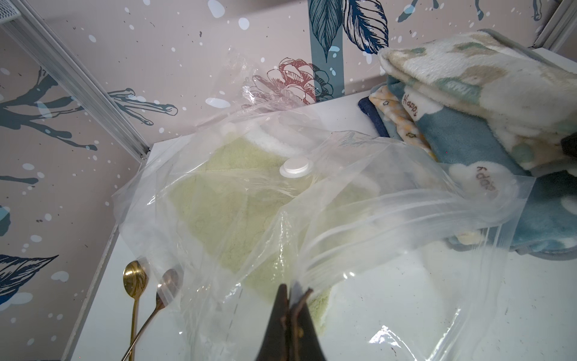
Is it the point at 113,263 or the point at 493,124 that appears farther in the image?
the point at 113,263

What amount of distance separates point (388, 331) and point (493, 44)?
1.529ft

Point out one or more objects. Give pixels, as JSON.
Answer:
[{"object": "vacuum bag", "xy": [390, 187]}]

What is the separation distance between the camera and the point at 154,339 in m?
0.297

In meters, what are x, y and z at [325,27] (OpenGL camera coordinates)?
(0.095, 0.343, -0.497)

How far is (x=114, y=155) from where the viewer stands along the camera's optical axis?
54.0cm

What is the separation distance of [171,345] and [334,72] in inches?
25.52

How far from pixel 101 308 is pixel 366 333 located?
1.377 ft

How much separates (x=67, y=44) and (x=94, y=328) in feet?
1.733

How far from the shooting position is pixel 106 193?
496mm

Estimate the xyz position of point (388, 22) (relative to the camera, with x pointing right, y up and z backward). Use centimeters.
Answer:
(25.8, 36.6, -51.2)

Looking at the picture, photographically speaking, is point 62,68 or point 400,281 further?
point 62,68

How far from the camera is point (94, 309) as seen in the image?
33.8 cm

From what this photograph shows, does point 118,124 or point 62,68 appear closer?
point 62,68

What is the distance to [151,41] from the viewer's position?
0.457 meters

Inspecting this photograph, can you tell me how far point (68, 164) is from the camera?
1.392 ft

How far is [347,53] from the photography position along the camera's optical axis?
21.44 inches

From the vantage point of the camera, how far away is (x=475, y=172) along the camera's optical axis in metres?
0.257
